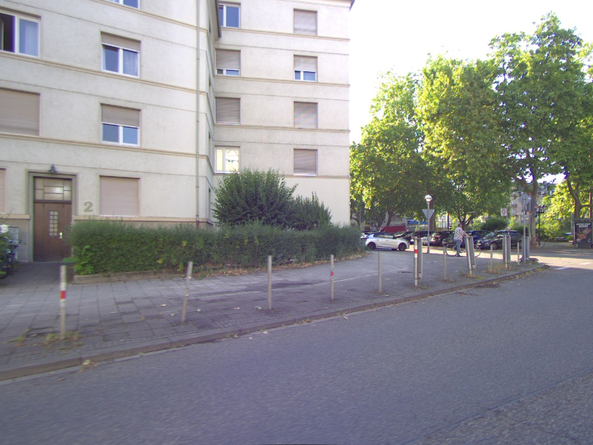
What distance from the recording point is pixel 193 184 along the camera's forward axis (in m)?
17.7

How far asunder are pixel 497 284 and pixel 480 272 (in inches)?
72.5

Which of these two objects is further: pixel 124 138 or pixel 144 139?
pixel 124 138

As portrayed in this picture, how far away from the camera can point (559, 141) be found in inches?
1071

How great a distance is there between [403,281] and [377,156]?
127 feet

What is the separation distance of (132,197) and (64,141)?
335 cm

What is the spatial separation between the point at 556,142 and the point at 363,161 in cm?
2071

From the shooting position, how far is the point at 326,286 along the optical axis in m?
8.64

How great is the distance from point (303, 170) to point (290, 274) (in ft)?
46.5

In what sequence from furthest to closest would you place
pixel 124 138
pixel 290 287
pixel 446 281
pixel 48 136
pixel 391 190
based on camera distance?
1. pixel 391 190
2. pixel 124 138
3. pixel 48 136
4. pixel 446 281
5. pixel 290 287

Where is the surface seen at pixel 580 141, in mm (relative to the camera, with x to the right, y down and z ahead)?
(23085, -6273, 29418)

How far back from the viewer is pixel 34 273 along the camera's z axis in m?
10.5

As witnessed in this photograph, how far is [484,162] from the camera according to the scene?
2923 cm

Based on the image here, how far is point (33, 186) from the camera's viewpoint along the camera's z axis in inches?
587

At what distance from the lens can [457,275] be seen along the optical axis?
1053cm

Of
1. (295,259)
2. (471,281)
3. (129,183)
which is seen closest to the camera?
(471,281)

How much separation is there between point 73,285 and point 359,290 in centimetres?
664

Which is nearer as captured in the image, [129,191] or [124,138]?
[129,191]

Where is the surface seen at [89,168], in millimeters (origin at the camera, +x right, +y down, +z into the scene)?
(-8758, -2198, 15539)

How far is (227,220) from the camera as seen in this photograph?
14.8 m

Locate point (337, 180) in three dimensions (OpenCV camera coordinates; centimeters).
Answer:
(279, -273, 2448)

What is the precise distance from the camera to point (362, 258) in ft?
50.4

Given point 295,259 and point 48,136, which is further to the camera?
point 48,136
